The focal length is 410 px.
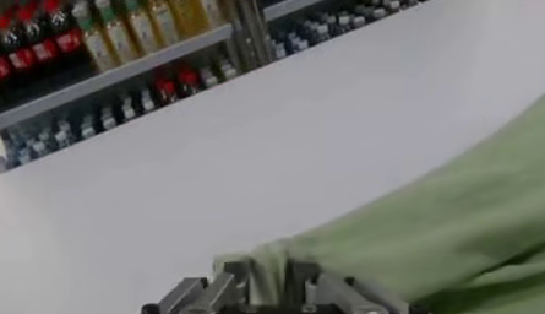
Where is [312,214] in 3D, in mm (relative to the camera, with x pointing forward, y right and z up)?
(329, 32, -46)

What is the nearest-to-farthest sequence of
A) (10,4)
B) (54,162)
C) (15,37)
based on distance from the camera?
(54,162), (15,37), (10,4)

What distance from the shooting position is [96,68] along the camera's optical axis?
120.3 centimetres

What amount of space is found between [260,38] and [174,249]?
39.96 inches

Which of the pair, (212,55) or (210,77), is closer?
(210,77)

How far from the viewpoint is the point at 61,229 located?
0.402 metres

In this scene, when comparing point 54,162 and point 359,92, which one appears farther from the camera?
point 54,162

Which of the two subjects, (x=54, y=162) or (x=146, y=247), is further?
(x=54, y=162)

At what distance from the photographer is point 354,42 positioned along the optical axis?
0.610 meters

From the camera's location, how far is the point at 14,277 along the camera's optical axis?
0.356 metres

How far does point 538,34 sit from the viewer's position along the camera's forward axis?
1.581 feet

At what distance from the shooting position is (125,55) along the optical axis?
1.209 metres

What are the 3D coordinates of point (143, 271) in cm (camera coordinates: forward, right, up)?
(32.1, -10.5, -9.4)

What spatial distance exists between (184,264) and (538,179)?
0.876 feet

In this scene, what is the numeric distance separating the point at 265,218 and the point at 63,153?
371 millimetres

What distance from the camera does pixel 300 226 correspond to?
32.0 cm

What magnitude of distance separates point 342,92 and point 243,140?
0.438ft

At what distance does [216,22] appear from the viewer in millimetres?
1256

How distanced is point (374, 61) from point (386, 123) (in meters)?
0.156

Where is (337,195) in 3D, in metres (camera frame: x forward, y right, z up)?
(0.340, 0.053, -0.032)

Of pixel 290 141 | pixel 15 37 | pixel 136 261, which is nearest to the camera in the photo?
pixel 136 261

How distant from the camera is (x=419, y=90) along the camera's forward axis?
1.469ft

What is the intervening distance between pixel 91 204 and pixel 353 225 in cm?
29.0
